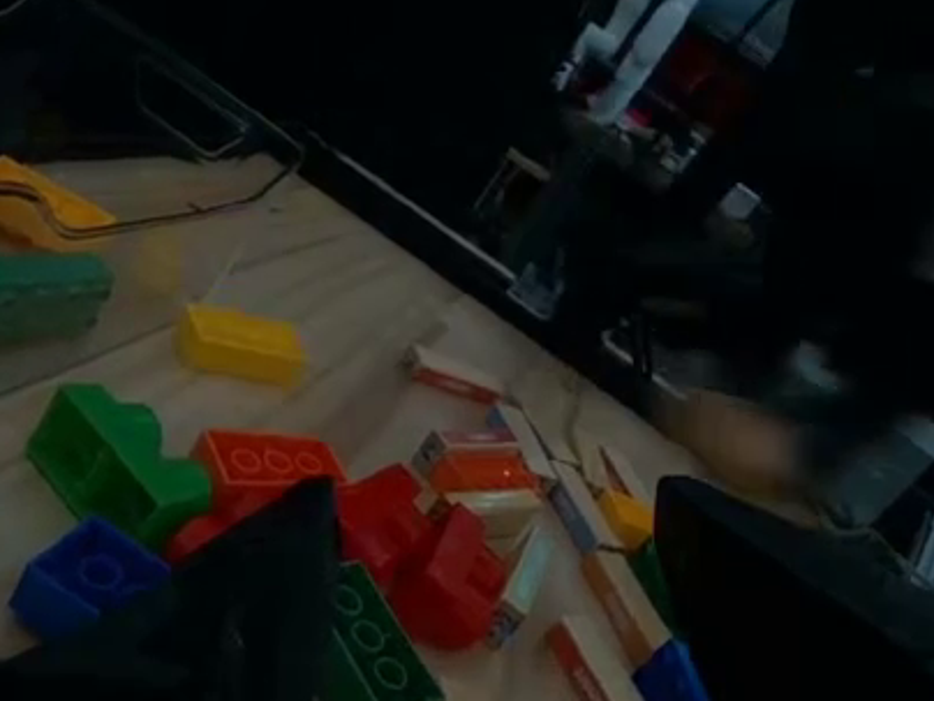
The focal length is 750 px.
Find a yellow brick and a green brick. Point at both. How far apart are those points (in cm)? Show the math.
Yellow brick: pixel (236, 343), depth ≈ 40.5 cm
Green brick: pixel (93, 447), depth ≈ 27.7 cm
Difference in the image plane ≈ 5.0 cm
Depth difference = 40.5 - 27.7 = 12.8 cm
Distance = √(difference in the image plane² + depth difference²) = √(5.0² + 12.8²) = 13.7 cm
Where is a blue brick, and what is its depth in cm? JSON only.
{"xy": [98, 570], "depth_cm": 24.2}
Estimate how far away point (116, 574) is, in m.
0.243
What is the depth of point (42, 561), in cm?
22.8
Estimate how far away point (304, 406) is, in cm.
43.6
